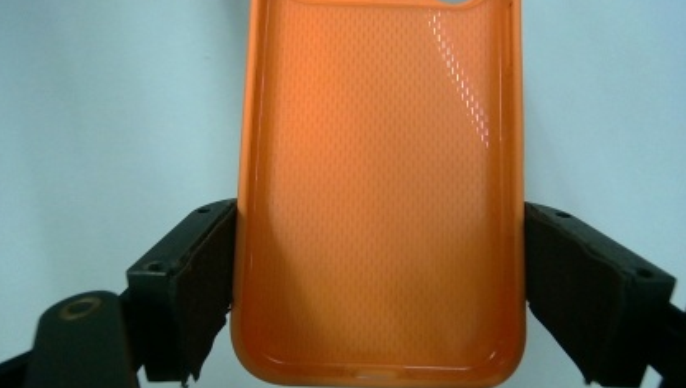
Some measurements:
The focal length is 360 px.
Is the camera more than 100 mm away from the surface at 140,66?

yes

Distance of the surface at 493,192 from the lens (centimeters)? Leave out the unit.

9.0

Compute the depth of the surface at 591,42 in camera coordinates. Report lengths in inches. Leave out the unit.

7.7

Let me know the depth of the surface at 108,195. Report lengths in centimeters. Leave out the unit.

16.9

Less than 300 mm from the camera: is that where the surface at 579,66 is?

yes

